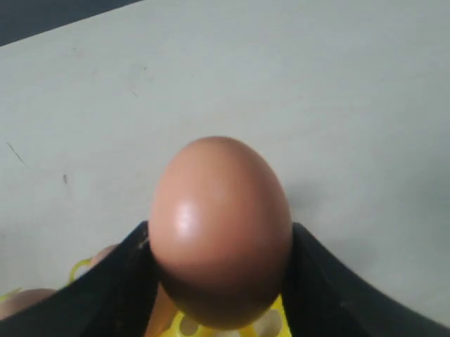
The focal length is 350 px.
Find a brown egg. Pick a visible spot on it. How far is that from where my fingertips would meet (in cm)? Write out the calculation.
Where the fingertips would meet: at (222, 245), depth ~ 12.0 cm
Brown egg: at (221, 225), depth ~ 8.8 cm
Ahead = object depth - fingertip depth = 8.8 - 12.0 = -3.2 cm
Right of the fingertips ~ 0.0 cm
Down from the fingertips ~ -1.4 cm
Total distance = sqrt(ahead**2 + right**2 + down**2) = sqrt((-3.2)**2 + 0.0**2 + (-1.4)**2) = 3.5 cm
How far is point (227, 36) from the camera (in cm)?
32.1
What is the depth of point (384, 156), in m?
0.247
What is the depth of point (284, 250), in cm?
9.5
